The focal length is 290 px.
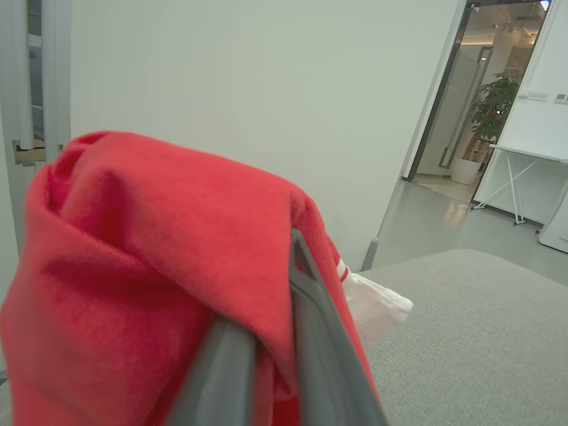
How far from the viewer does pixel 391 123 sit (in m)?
0.829

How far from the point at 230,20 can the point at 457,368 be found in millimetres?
568

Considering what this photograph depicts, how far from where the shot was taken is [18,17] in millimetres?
321

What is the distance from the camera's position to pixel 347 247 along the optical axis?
948 mm

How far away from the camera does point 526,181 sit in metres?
2.529

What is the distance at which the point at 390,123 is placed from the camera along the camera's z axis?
0.823 meters

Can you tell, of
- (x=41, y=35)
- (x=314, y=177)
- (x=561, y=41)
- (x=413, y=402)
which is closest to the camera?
(x=413, y=402)

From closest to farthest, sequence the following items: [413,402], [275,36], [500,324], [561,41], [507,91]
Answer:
[413,402] → [500,324] → [275,36] → [561,41] → [507,91]

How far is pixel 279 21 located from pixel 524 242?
2.413m

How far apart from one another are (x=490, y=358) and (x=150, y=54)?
1.960 feet

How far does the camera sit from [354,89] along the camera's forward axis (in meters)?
0.688

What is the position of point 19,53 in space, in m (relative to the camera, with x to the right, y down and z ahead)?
(-0.336, -0.204, 0.335)

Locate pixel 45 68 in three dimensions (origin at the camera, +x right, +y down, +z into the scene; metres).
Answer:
(-0.319, -0.194, 0.358)

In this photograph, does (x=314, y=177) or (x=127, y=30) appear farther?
(x=314, y=177)

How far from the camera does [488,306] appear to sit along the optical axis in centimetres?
44.7

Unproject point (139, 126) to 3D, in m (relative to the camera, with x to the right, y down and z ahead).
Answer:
(-0.232, -0.138, 0.451)

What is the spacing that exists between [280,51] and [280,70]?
0.033 metres

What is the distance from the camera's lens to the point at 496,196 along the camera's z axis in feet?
9.148

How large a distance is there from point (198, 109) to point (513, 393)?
55.8cm

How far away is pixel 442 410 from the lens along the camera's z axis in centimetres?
25.6

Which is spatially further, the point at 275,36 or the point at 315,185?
the point at 315,185

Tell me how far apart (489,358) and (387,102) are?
25.09 inches
